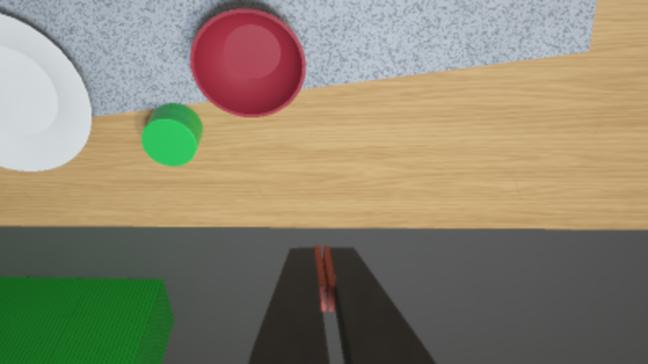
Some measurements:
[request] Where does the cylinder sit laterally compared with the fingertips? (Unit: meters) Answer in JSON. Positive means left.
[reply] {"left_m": 0.106}
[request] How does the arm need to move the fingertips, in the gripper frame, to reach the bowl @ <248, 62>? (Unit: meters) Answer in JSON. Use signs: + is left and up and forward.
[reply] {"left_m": 0.039, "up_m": 0.014, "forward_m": 0.314}
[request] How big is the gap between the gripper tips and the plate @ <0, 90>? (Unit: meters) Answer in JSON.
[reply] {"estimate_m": 0.432}
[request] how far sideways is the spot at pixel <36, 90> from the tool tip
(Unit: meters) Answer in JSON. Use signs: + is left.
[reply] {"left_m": 0.232}
